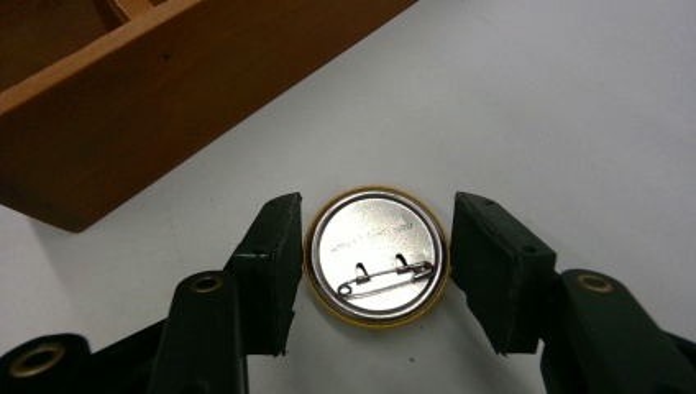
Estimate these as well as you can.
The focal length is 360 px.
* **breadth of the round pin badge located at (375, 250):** 3.6 cm.
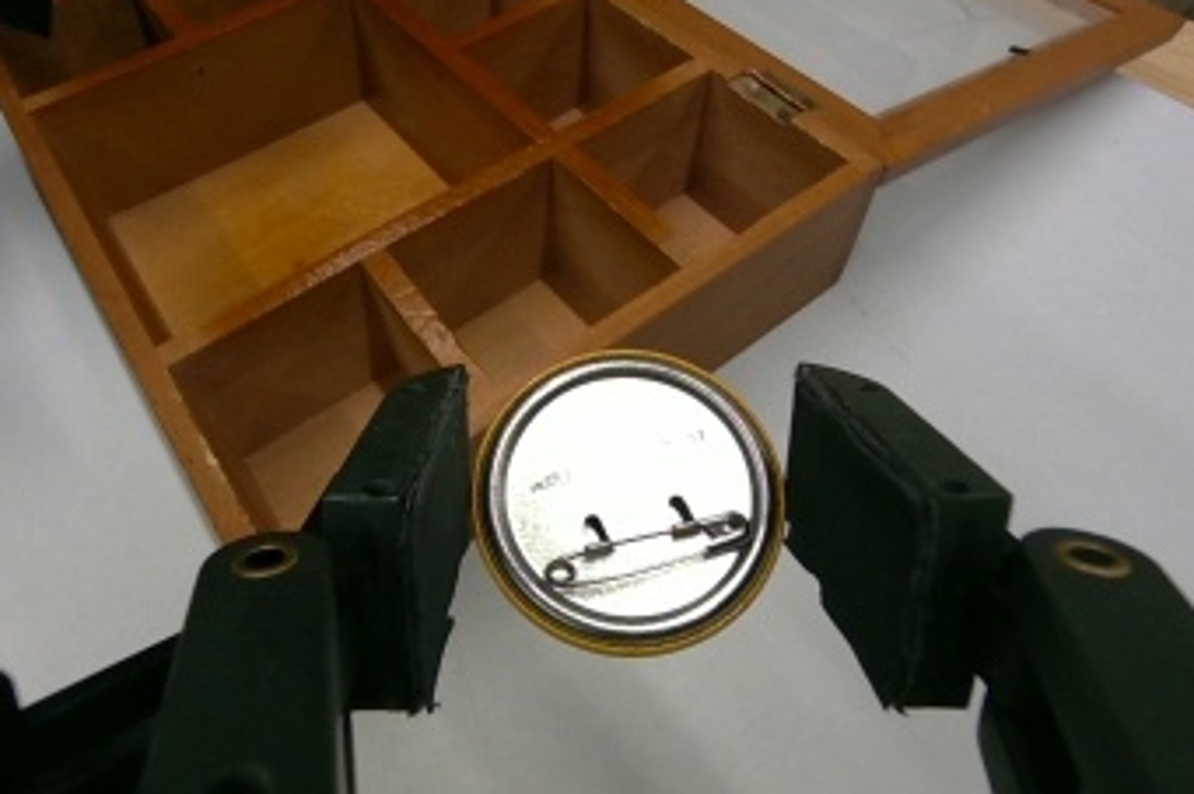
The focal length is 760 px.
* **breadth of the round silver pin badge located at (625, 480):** 3.6 cm.
